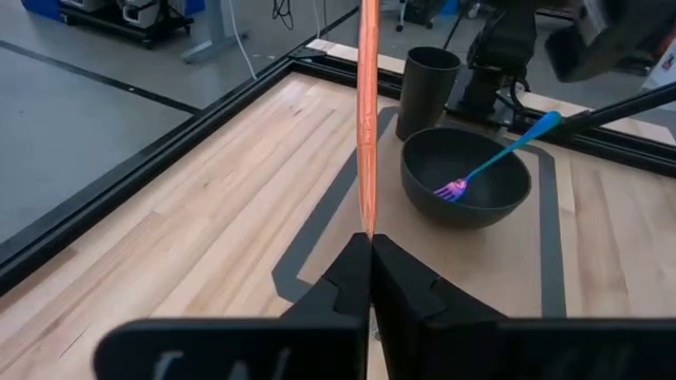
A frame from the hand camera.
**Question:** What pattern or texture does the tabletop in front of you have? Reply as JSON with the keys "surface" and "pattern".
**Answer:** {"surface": "tabletop", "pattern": "light wood grain in long strips"}

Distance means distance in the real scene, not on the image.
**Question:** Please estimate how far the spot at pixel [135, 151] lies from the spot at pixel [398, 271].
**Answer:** 2.108 m

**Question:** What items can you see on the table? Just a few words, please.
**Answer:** Dark cup, dark bowl, iridescent fork

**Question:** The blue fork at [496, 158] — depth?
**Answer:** 0.423 m

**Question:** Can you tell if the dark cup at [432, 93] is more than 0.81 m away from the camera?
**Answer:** no

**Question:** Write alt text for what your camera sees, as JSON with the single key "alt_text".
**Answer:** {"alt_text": "A black gripper holds a long orange object above a wooden table, with a colorful fork resting in a dark bowl beside a dark cup."}

